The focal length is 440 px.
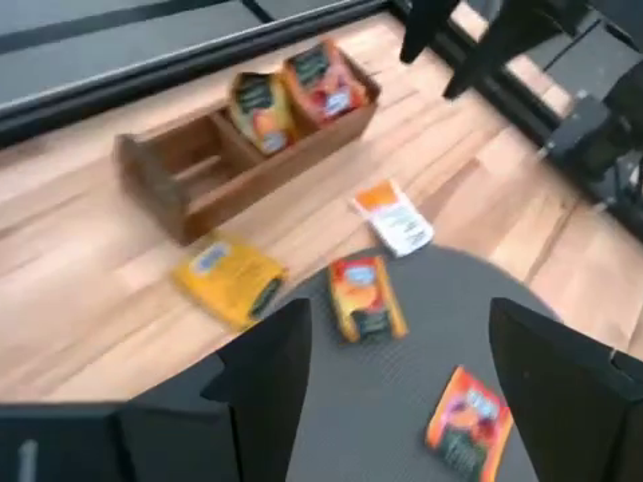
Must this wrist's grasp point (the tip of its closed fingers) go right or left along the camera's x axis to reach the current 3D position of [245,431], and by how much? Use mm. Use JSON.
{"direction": "left", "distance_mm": 32}

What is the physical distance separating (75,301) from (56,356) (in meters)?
0.039

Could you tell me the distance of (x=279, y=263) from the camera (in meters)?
0.378

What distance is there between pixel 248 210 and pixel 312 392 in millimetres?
167

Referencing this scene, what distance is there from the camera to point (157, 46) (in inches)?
63.93

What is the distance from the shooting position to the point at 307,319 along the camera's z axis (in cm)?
10.0

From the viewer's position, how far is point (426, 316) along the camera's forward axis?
39.3cm

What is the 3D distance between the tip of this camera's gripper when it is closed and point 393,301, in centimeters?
28.3

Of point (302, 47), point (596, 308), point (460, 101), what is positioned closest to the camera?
point (596, 308)

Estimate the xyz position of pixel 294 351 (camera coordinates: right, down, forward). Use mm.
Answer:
(-5, 22, 89)

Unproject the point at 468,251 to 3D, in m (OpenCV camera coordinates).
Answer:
(0.157, 0.011, 0.451)

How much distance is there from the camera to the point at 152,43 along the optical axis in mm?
1622

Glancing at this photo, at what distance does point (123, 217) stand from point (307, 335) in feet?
0.997

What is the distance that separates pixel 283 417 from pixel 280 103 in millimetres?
366

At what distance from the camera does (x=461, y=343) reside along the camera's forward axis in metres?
0.389

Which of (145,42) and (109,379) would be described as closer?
(109,379)

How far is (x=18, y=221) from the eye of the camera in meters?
0.336

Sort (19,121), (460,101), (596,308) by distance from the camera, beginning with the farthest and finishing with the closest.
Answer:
(460,101), (596,308), (19,121)

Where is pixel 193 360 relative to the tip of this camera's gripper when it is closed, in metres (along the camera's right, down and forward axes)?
(-0.112, 0.066, 0.213)

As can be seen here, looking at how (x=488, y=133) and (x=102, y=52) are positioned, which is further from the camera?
(x=102, y=52)

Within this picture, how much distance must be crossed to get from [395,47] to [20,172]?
464mm

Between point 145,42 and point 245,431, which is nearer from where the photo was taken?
point 245,431

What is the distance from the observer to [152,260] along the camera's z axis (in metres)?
0.349

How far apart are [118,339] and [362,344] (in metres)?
0.182

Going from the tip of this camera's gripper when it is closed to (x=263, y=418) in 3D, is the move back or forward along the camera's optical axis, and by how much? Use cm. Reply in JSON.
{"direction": "back", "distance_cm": 3.6}

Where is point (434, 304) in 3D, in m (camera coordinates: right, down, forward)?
(0.108, 0.060, 0.402)

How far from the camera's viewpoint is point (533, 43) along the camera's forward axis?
0.800 feet
